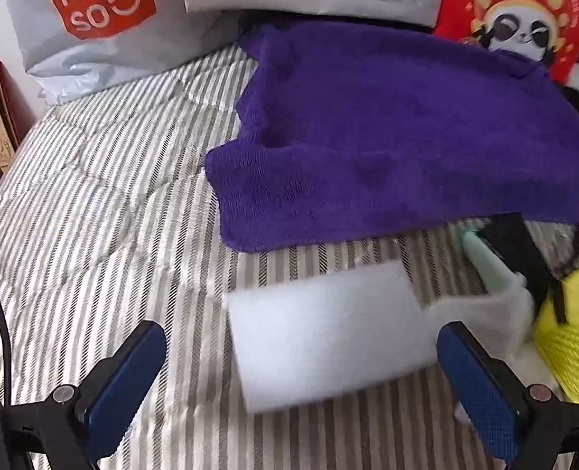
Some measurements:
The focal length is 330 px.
* **farthest of the spot at column 201, row 69 and the spot at column 140, row 154:** the spot at column 201, row 69
* **farthest of the spot at column 153, row 451 and the spot at column 461, row 91:** the spot at column 461, row 91
* **farthest of the spot at column 338, row 410 and the spot at column 570, row 237:** the spot at column 570, row 237
* **range the spot at column 140, row 154 to the spot at column 338, row 410:** 21.3 centimetres
